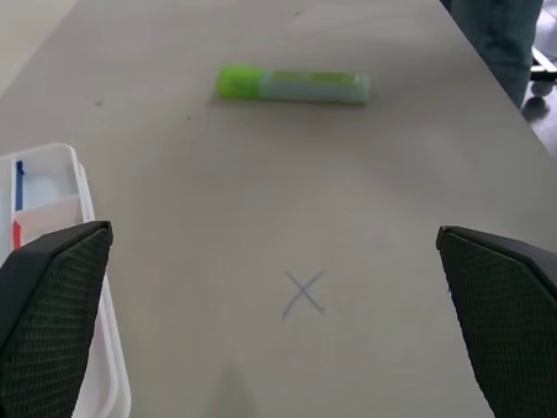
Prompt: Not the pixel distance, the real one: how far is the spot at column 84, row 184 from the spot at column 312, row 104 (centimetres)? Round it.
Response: about 16 centimetres

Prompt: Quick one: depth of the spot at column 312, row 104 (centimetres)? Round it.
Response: about 34 centimetres

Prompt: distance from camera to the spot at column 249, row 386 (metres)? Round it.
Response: about 0.17 metres

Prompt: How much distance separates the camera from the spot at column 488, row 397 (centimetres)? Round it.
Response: about 9 centimetres

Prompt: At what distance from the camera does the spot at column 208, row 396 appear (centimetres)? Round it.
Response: about 17 centimetres

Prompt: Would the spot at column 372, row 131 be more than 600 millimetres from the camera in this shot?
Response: no

